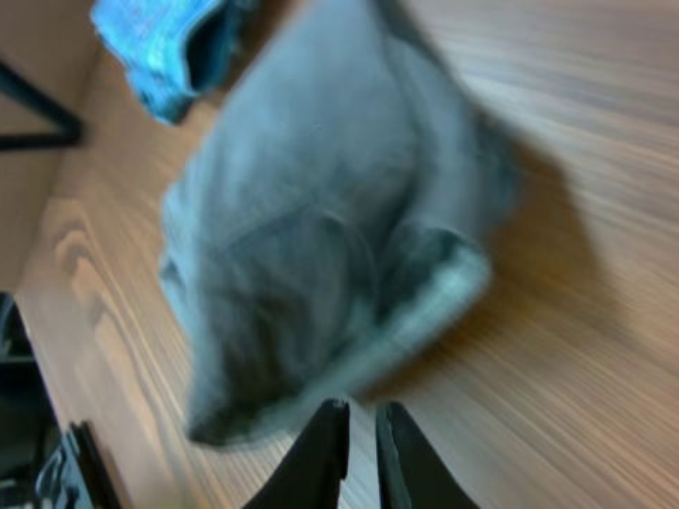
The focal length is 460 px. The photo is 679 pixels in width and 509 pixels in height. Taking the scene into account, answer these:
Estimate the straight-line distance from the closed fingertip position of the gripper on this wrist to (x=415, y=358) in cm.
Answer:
19.0

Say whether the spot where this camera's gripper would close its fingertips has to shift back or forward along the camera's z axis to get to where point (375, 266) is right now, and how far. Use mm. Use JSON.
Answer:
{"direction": "forward", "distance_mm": 160}

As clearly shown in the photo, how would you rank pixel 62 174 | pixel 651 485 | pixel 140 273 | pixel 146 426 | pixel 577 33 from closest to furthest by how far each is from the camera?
pixel 651 485 < pixel 577 33 < pixel 146 426 < pixel 140 273 < pixel 62 174

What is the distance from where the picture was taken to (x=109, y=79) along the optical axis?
68.4 cm

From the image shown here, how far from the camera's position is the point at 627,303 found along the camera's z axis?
8.19 inches

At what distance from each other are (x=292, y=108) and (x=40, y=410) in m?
2.352

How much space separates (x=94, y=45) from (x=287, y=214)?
636mm

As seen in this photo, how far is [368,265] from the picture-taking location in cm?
25.7

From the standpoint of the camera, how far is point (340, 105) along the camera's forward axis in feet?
0.916

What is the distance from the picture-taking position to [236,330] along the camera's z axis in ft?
0.956

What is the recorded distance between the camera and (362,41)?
276 mm

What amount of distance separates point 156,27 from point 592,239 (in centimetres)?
44.8

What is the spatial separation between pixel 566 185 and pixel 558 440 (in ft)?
0.422

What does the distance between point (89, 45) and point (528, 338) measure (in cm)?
78.2

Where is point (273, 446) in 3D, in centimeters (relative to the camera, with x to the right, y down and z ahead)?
(-4.9, 14.4, 34.7)

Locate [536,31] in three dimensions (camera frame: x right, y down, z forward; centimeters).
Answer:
(11.5, -12.9, 25.9)

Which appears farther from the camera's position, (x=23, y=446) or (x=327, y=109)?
(x=23, y=446)

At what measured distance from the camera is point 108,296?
0.572m

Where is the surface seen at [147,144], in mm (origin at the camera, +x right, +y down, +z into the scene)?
(-231, -133, 566)

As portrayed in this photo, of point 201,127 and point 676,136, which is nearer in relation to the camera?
point 676,136

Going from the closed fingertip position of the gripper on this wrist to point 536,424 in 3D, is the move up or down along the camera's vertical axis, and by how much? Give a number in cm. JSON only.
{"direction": "down", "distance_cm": 5.1}

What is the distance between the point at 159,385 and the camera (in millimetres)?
463

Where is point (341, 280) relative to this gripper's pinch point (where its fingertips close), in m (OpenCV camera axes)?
(-0.003, -0.019, 0.171)

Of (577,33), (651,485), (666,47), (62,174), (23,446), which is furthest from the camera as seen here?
(23,446)

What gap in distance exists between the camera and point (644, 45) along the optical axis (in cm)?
22.0

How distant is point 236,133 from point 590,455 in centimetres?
29.5

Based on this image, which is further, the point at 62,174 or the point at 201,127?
the point at 62,174
